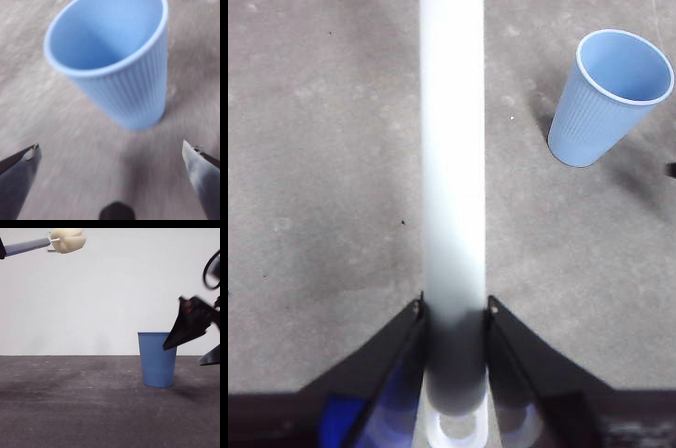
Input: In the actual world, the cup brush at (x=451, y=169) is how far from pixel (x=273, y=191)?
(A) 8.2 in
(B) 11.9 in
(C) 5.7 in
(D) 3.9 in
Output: (B)
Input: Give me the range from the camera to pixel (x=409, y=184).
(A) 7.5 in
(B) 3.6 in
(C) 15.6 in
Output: (C)
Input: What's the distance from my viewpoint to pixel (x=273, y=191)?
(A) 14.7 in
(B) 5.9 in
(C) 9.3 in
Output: (A)
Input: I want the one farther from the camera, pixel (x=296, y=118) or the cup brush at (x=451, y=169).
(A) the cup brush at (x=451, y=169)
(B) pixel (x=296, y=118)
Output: (B)
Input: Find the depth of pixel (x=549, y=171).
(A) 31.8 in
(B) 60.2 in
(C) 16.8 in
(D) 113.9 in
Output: (C)
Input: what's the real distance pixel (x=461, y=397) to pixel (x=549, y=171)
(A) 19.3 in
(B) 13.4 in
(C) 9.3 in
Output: (B)
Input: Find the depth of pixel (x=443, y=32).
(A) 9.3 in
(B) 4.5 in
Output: (B)
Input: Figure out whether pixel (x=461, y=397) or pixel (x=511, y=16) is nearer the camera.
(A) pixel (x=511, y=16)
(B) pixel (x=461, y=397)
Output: (B)
